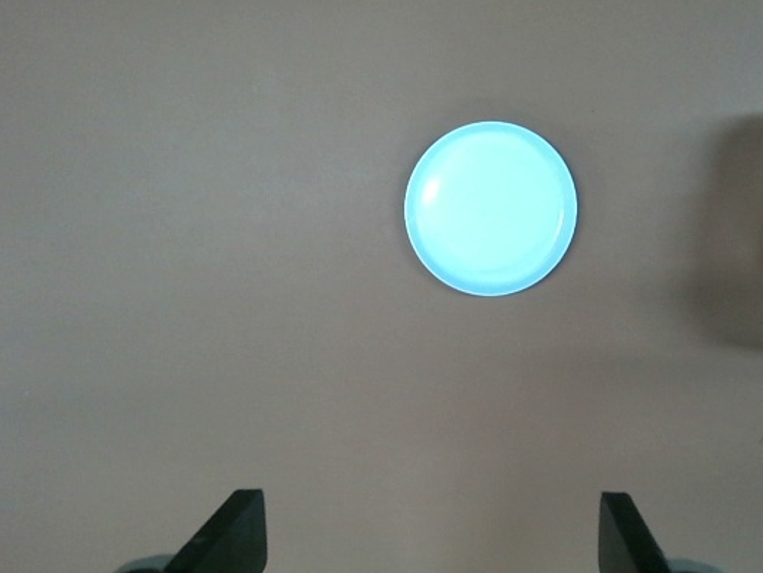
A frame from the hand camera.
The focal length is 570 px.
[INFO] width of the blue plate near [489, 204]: 18.5 centimetres
